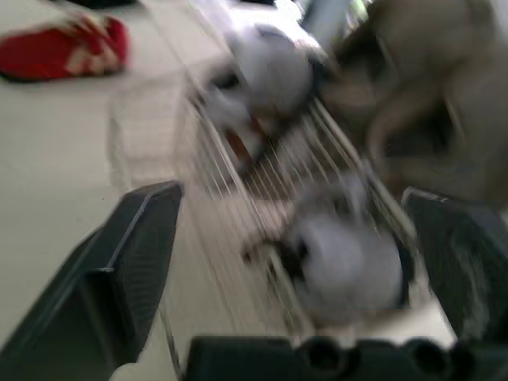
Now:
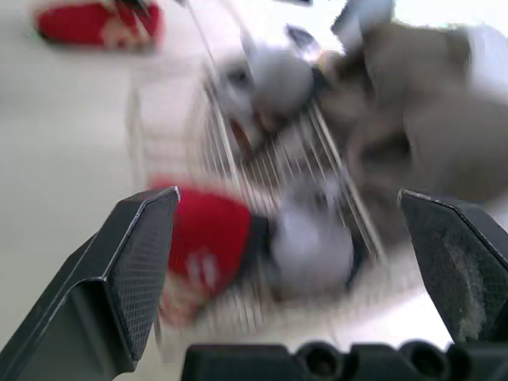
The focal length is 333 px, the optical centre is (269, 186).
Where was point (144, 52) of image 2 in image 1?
[113, 74]
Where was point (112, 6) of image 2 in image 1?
[72, 29]
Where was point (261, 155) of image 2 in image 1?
[262, 165]
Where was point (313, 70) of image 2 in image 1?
[310, 61]
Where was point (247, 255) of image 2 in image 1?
moved
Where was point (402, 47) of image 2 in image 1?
[418, 14]
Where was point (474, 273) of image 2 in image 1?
on the gripper
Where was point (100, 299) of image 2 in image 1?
on the gripper
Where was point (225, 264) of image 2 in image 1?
moved
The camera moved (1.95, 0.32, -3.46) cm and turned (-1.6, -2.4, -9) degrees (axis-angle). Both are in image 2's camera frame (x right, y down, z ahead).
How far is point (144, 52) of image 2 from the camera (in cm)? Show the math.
Match in image 1: (113, 74)
Lens distortion: small
Without the rotation = (113, 74) rotated by (1.6, 2.4, 9) degrees = (148, 44)
Disparity in y = 44 - 52 = -8 px, too small to triangulate
Estimated depth ≈ 49.5 cm
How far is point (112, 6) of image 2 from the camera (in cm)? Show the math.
Match in image 1: (72, 29)
Lens distortion: small
Without the rotation = (72, 29) rotated by (1.6, 2.4, 9) degrees = (115, -7)
Disparity in y = -7 - 6 = -13 px
Pixels from centre = -7 - 186 = -193 px
Depth = (focal length · move down - pixels from centre · move ahead) / disparity = (333 · 0.32 - (-193) · (-3.46)) / (-13) = (106.56 - 667.78) / (-13) = -561.22 / (-13) = 43.2 cm
